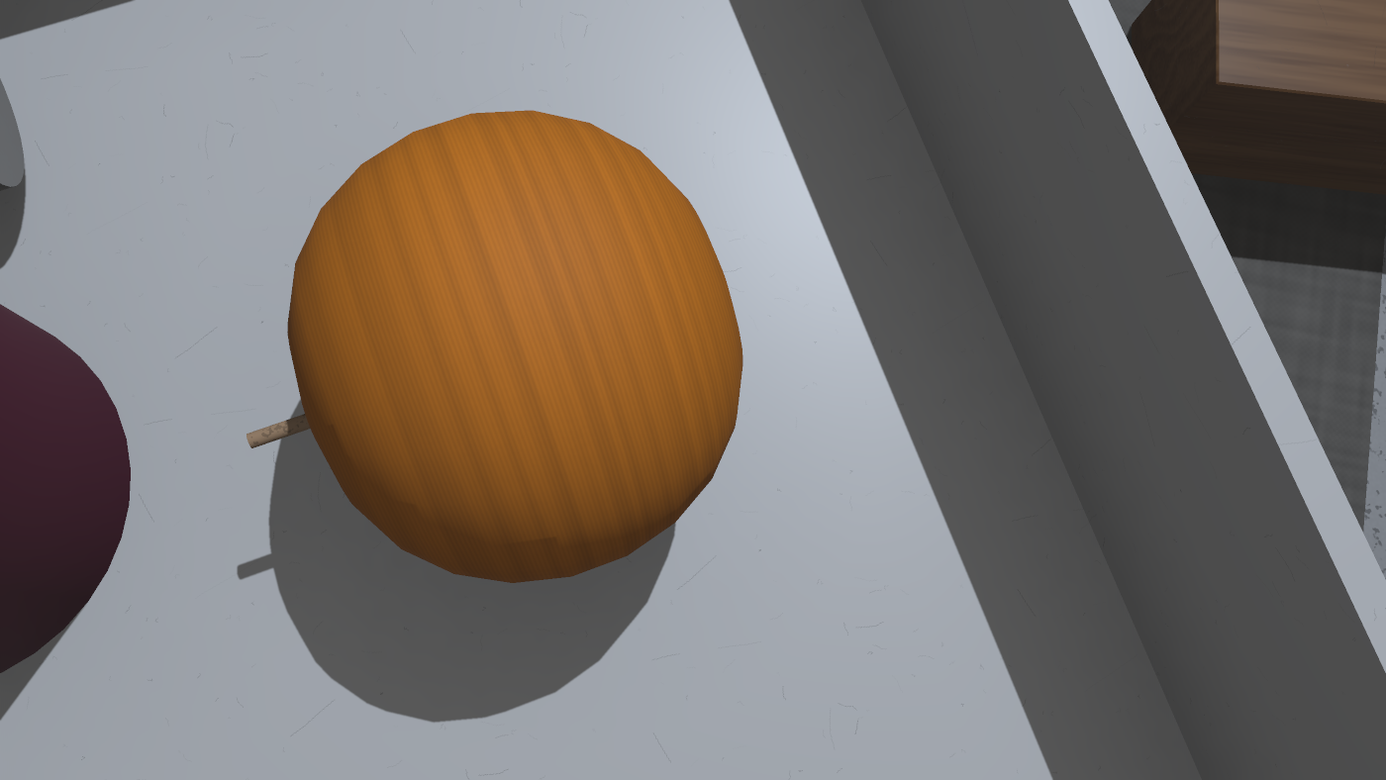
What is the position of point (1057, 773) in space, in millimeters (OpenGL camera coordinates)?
(67, -71, -230)

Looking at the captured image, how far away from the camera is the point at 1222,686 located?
0.694 feet

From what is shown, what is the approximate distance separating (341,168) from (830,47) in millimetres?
102

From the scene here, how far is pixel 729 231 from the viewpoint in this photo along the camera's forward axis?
0.817ft

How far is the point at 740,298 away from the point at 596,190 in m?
0.075

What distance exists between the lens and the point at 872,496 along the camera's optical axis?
23.9 cm

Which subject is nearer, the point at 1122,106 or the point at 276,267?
the point at 1122,106

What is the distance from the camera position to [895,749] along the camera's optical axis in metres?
0.229

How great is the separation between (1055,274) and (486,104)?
116 millimetres

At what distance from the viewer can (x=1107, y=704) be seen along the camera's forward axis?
234 millimetres

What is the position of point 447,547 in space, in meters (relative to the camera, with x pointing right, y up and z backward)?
(-0.036, -0.023, -0.182)

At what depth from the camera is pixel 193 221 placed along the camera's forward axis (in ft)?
0.794

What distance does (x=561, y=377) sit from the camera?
0.167 meters

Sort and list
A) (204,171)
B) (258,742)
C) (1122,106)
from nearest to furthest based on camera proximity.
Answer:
(1122,106), (258,742), (204,171)

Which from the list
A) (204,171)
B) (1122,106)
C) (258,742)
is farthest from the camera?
(204,171)

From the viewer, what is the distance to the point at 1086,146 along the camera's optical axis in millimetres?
193

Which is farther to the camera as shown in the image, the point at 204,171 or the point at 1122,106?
the point at 204,171

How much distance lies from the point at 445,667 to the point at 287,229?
9.0cm

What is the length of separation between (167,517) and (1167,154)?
182 millimetres

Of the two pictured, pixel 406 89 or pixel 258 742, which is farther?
pixel 406 89

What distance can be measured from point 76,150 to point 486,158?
0.115m

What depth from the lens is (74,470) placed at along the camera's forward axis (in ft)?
0.677

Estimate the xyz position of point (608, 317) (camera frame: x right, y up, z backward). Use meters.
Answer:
(-0.011, 0.010, -0.169)
